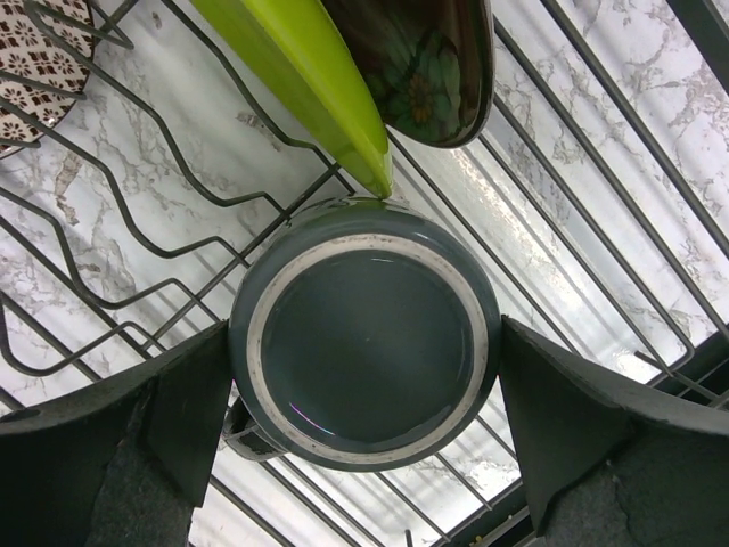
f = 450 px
To bring the dish rack at (145, 342) to the lime-green plate at (287, 40), is the motion to the right or to the left in the image? Answer: right
Against the lime-green plate at (287, 40) as a reference, what is the depth of the dish rack at (145, 342) relative to the camera? Answer farther or closer. Answer: farther
Which way does the dish rack at (145, 342) have to go in the picture to reach the lime-green plate at (287, 40)? Up or down? Answer: up
